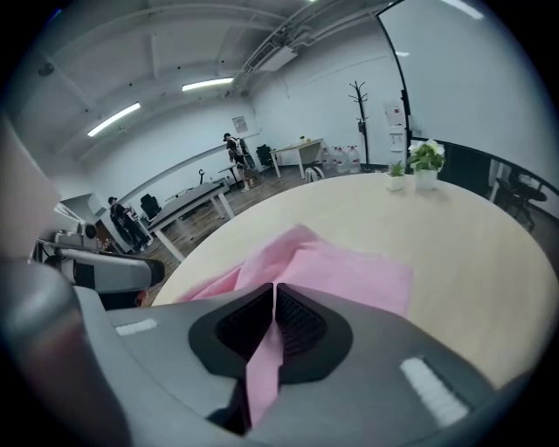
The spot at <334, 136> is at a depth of 2.58 meters.
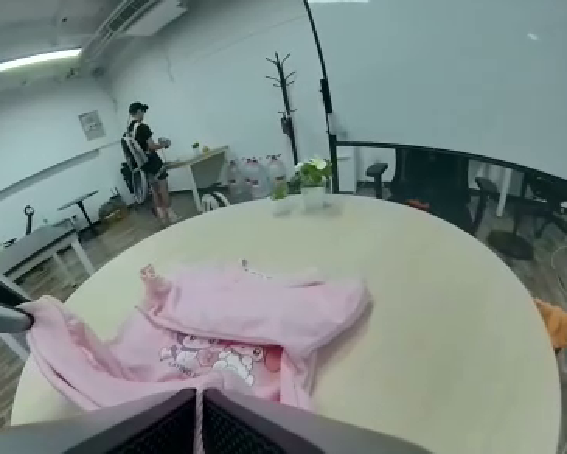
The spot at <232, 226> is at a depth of 0.69 meters.
